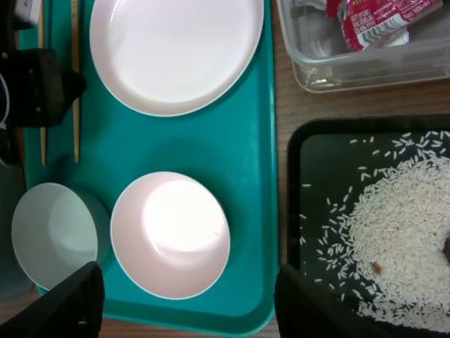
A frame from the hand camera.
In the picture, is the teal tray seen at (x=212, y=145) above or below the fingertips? above
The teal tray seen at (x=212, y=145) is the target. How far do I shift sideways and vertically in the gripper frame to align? right by 2.4 cm, down by 3.7 cm
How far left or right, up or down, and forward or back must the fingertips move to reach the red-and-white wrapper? right by 13.2 cm, up by 7.9 cm, forward by 17.0 cm
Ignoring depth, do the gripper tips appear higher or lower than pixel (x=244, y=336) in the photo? higher
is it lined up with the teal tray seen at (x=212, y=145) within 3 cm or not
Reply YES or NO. NO
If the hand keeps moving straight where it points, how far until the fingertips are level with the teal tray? 22.2 cm
